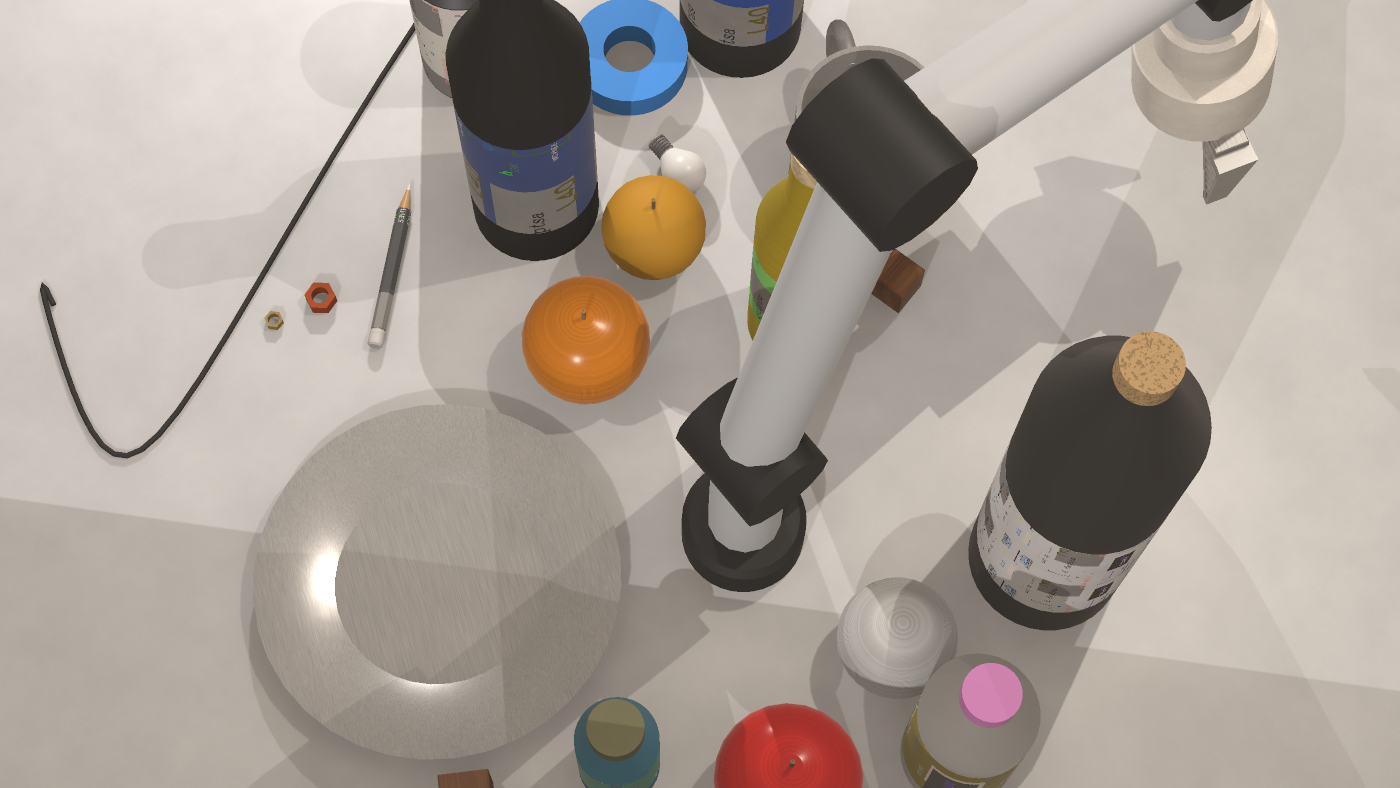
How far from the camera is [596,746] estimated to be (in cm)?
117.9

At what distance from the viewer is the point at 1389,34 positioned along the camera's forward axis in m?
1.44

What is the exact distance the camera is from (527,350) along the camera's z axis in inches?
51.46

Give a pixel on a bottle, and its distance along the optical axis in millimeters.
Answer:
(970, 725), 1150 millimeters

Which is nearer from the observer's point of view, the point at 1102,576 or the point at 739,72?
the point at 1102,576

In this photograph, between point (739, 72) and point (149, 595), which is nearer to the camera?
point (149, 595)

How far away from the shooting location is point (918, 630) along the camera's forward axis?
4.050ft

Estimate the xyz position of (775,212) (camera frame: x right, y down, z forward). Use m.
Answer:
(0.040, -0.096, 1.211)

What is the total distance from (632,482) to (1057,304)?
276mm

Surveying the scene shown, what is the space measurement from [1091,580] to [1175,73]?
266 millimetres

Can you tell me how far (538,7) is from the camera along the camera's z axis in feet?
3.79

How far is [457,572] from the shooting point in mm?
1306

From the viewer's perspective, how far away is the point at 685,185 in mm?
1373

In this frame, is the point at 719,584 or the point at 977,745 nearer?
the point at 977,745

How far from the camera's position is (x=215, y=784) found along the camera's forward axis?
1.27m

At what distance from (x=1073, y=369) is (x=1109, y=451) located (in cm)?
4.4

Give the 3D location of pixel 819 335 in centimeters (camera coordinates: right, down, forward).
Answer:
(5.3, -2.6, 102.8)

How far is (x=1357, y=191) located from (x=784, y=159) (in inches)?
13.76
